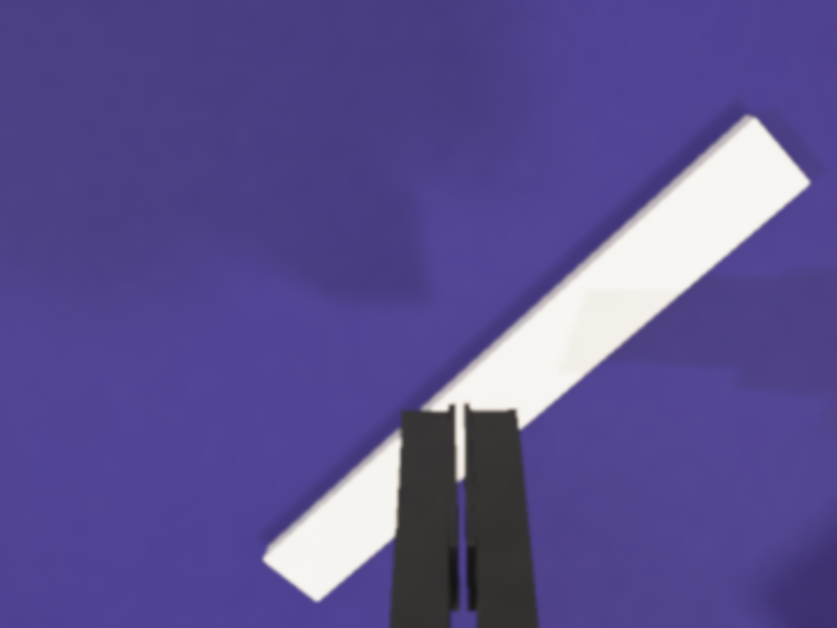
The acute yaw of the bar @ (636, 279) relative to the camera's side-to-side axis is 46°.
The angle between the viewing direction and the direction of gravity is 21°.
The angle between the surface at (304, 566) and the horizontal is 0°.
